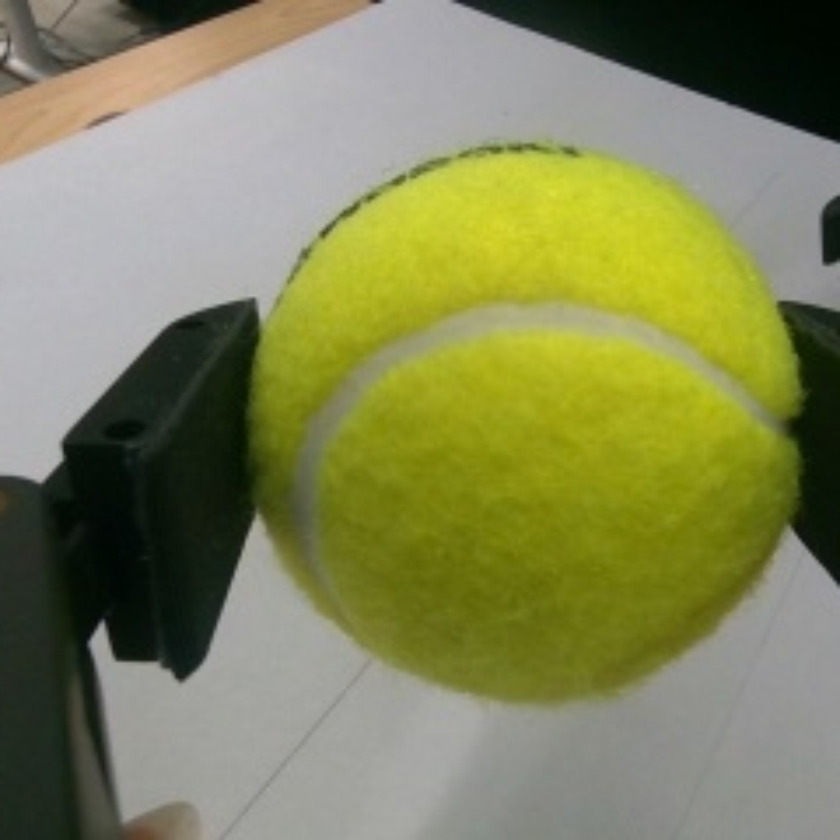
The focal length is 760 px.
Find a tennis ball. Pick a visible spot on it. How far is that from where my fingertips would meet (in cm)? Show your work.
Where the fingertips would meet: pixel (498, 387), depth ≈ 10.8 cm
Tennis ball: pixel (523, 400), depth ≈ 7.5 cm
Ahead = object depth − fingertip depth = 7.5 − 10.8 = -3.3 cm
Right of the fingertips ≈ 0.1 cm
Down from the fingertips ≈ 0.3 cm
Distance = √(ahead² + right² + down²) = √((-3.3)² + 0.1² + 0.3²) = 3.3 cm
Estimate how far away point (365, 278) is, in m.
0.082
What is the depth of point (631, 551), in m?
0.081
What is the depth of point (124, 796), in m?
0.187
